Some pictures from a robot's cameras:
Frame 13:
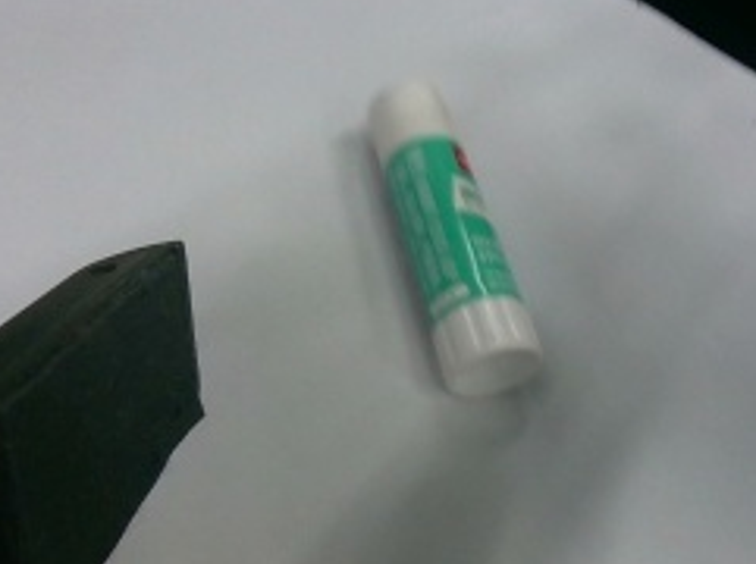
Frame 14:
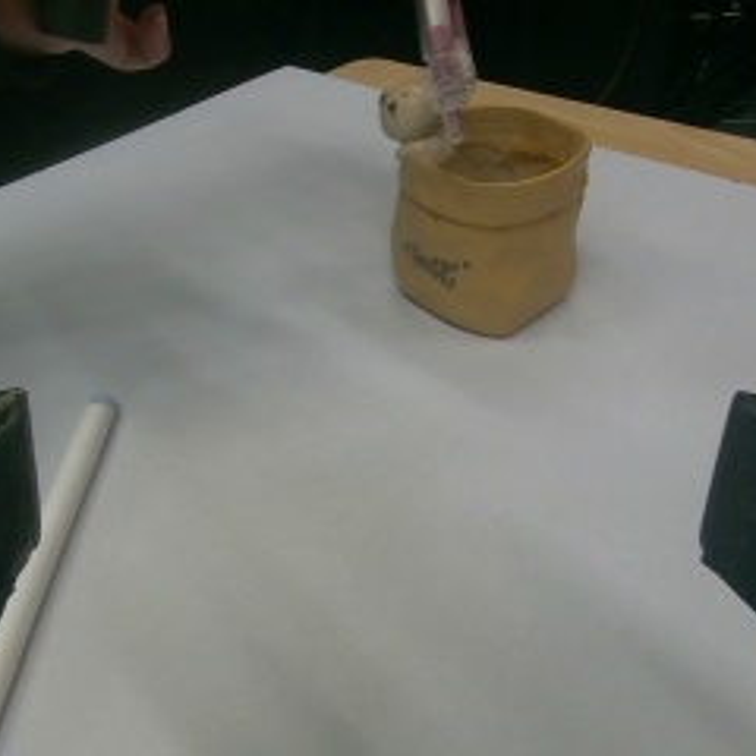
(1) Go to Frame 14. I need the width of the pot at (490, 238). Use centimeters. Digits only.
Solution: 7.5
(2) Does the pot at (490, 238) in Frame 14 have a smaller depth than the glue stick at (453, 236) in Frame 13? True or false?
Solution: false
